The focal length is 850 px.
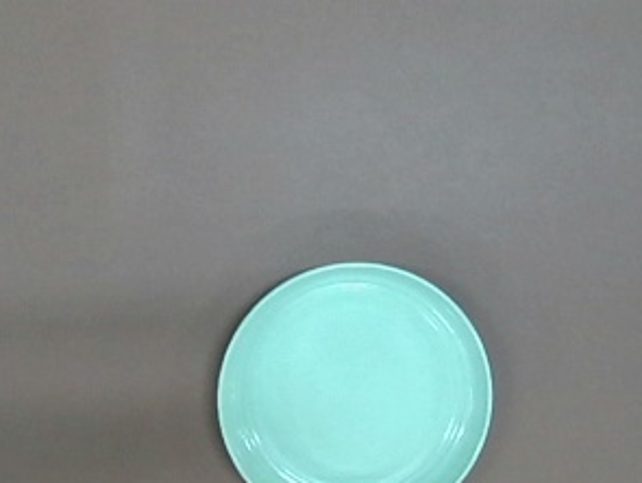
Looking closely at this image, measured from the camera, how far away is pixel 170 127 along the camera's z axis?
608 mm

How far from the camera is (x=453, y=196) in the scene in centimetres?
62.5

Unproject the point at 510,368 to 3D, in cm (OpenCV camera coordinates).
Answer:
(14.0, 9.5, 63.2)

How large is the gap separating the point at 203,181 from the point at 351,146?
110 mm

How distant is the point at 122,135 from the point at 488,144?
26.4 centimetres

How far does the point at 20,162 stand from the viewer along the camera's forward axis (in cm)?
60.0

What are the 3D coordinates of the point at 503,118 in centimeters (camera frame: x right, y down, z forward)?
(13.1, -8.8, 62.5)

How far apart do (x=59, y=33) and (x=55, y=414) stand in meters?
0.277

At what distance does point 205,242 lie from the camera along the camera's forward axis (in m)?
0.613

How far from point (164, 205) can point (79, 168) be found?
0.219ft

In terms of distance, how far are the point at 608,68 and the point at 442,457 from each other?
306 millimetres

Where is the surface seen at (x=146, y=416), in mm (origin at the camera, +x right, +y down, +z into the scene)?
(-130, 131, 614)

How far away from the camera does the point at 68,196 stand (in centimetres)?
60.4

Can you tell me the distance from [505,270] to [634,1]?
21.2cm

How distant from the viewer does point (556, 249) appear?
631 millimetres

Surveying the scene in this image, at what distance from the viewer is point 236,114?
2.003 feet

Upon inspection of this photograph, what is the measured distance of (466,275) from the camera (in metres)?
0.628

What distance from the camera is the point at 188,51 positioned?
606mm
